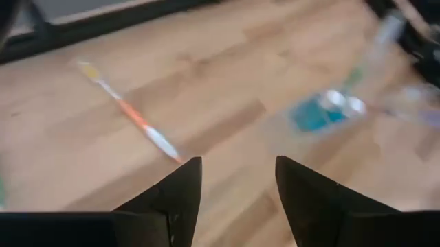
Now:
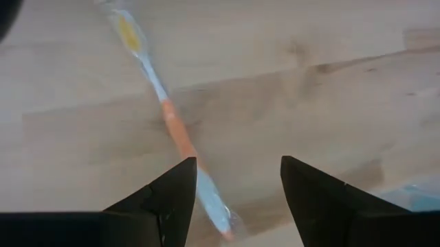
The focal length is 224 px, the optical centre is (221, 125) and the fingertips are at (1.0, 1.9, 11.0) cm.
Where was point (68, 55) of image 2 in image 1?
[61, 90]
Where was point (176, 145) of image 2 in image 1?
[134, 120]
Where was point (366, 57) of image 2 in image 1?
[227, 49]
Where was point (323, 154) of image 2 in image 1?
[220, 105]
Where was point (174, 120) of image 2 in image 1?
[129, 108]
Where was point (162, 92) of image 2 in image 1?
[117, 95]
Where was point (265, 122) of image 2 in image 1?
[180, 97]
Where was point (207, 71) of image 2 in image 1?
[139, 79]
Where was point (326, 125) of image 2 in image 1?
[216, 90]
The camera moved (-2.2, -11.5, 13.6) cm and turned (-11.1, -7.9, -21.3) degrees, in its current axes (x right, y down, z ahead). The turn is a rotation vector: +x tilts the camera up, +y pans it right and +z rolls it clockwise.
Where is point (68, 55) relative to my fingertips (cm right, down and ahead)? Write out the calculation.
Same point in image 1: (61, 90)
Lens distortion: small
Without the rotation = (61, 90) rotated by (11.1, 7.9, 21.3) degrees = (124, -2)
Shift in y = -2 - 55 = -57 px
Pixels from centre = -2 - 125 = -127 px
Depth = (focal length * move down - pixels from centre * move ahead) / shift = (224 * (-11.5) - (-127) * 13.6) / (-57) = (-2576 - (-1727.2)) / (-57) = -848.8 / (-57) = 14.9 cm
Right of the camera ~ -10.3 cm
Down from the camera ~ -4.8 cm
From the fingertips = (right, down, depth) - fingertips = (-10.3, -4.8, 14.9) - (1.0, 1.9, 11.0) = (-11.3, -6.7, 3.9) cm
Between the fingers? no
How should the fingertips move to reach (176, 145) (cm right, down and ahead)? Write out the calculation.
Same point in image 1: (134, 120)
Lens distortion: small
Without the rotation = (134, 120) rotated by (11.1, 7.9, 21.3) degrees = (181, 52)
Shift in y = 52 - 145 = -93 px
Pixels from centre = 52 - 125 = -73 px
Depth = (focal length * move down - pixels from centre * move ahead) / shift = (224 * (-11.5) - (-73) * 13.6) / (-93) = (-2576 - (-992.8)) / (-93) = -1583.2 / (-93) = 17.0 cm
Right of the camera = (x - centre x) * depth / focal length = (176 - 221) * 17.0 / 224 = -3.4 cm
Down from the camera = (y - centre y) * depth / focal length = (145 - 125) * 17.0 / 224 = 1.5 cm
From the fingertips = (right, down, depth) - fingertips = (-3.4, 1.5, 17.0) - (1.0, 1.9, 11.0) = (-4.4, -0.4, 6.0) cm
Between the fingers? no
